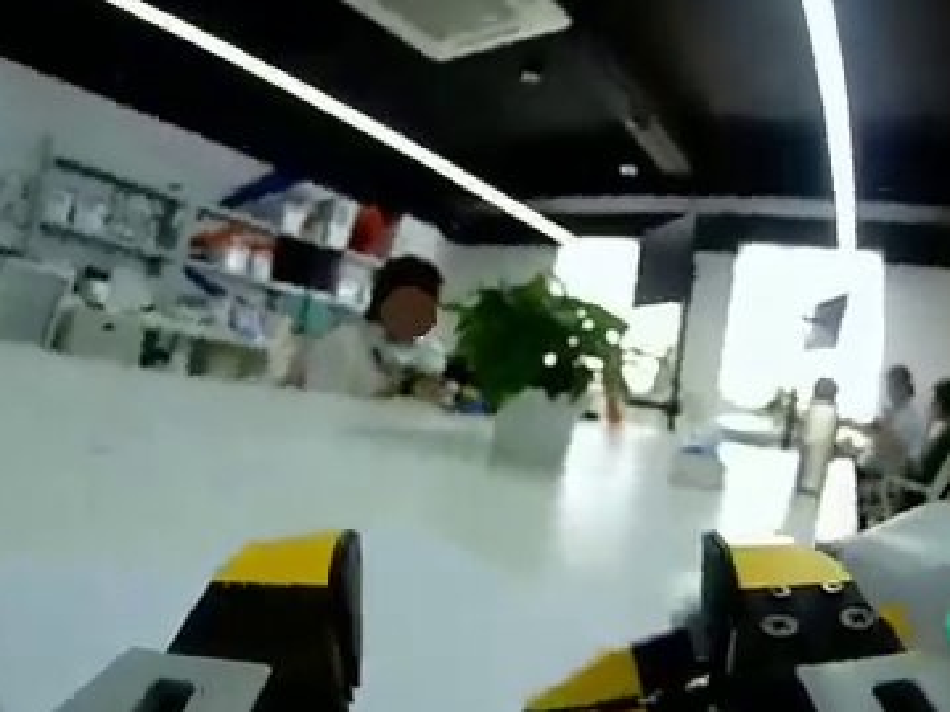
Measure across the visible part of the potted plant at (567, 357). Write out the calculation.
True size ≈ 25.5 cm
Opposite edges: (479, 391), (620, 338)
Size in the image = √((620 - 479)² + (391 - 338)²) = 151 px
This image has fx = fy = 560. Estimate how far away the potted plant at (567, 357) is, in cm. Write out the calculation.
Depth = focal length × true size / size in the image = 560 × 25.5 / 151 = 94.6 cm
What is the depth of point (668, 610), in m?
0.362
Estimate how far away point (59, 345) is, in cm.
193.0
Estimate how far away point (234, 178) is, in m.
5.136
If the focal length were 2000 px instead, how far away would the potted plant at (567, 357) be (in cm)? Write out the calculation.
Depth = focal length × true size / size in the image = 2000 × 25.5 / 151 = 337.7 cm
